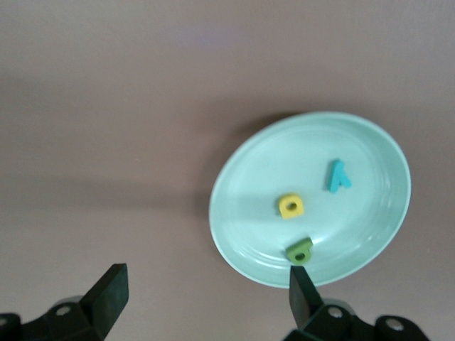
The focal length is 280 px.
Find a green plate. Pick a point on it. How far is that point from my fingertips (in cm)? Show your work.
Where the fingertips would meet: pixel (211, 271), depth ≈ 16.4 cm
Green plate: pixel (369, 241), depth ≈ 30.1 cm
Ahead = object depth - fingertip depth = 30.1 - 16.4 = 13.7 cm
Right of the fingertips ≈ 16.5 cm
Down from the fingertips ≈ 1.8 cm
Total distance = √(ahead² + right² + down²) = √(13.7² + 16.5² + 1.8²) = 21.5 cm
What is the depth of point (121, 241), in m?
0.30
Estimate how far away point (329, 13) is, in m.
0.22
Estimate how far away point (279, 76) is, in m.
0.24
